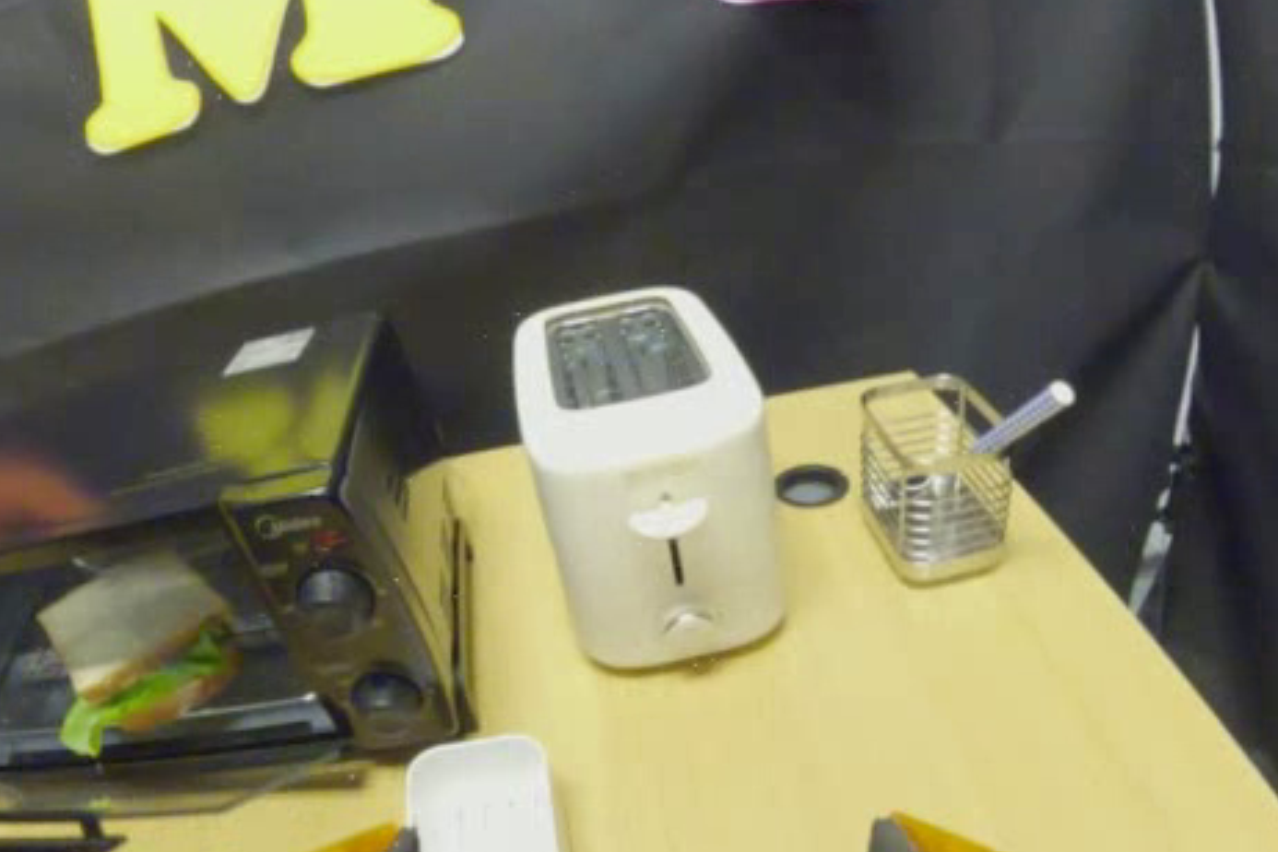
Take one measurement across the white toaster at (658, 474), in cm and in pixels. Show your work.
True size ≈ 11.7 cm
Edge pixels: (541, 501), (767, 451)
Size in pixels = √((767 - 541)² + (501 - 451)²) = 231 px
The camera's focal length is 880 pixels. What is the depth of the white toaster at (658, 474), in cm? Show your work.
Distance from the camera = focal length · true size / size in pixels = 880 · 11.7 / 231 = 44.6 cm
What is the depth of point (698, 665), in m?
0.499
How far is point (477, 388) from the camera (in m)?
0.818
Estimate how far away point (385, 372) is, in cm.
51.1
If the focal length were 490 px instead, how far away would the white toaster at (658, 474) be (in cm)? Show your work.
Distance from the camera = focal length · true size / size in pixels = 490 · 11.7 / 231 = 24.8 cm
